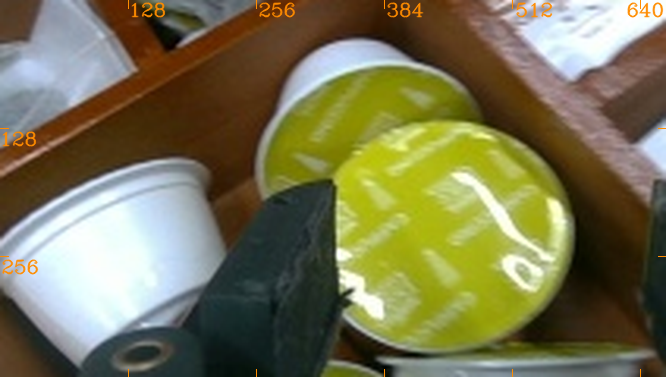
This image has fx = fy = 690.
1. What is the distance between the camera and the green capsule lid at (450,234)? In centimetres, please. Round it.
approximately 14 cm
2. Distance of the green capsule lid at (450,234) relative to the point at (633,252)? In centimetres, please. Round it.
approximately 4 cm
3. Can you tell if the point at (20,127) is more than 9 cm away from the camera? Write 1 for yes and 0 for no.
1
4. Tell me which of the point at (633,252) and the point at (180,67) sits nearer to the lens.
the point at (633,252)
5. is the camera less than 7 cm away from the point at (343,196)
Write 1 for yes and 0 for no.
0
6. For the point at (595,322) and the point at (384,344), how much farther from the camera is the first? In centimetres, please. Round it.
approximately 2 cm
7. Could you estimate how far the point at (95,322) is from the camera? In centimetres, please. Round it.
approximately 15 cm
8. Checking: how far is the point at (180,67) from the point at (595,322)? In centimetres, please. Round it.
approximately 11 cm
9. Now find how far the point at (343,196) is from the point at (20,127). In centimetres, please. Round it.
approximately 9 cm
